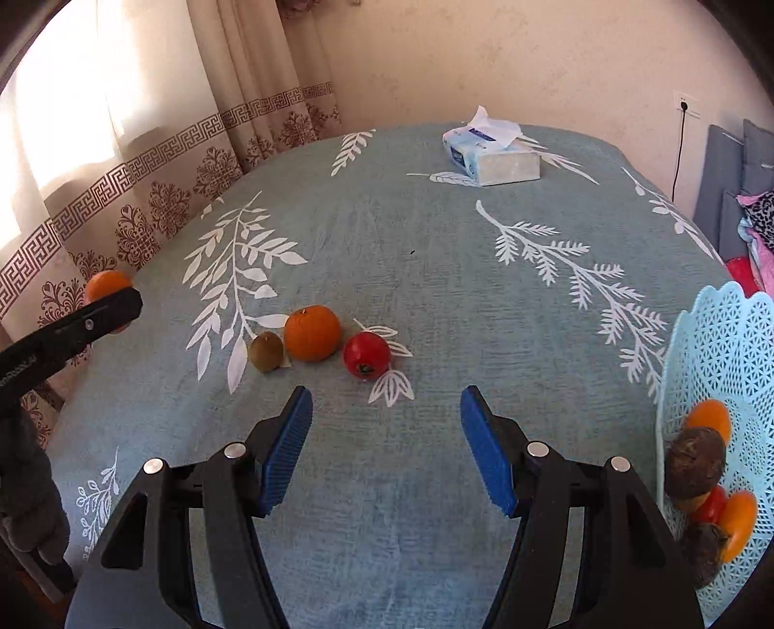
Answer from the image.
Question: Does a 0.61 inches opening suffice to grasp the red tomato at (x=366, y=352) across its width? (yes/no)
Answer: No

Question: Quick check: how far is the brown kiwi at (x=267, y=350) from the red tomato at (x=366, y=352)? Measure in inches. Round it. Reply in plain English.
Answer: It's about 3 inches.

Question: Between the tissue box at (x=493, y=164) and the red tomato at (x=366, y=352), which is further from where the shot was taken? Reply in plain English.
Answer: Farther: the tissue box

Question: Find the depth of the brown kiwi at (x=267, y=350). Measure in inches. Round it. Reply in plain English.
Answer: Roughly 8 inches.

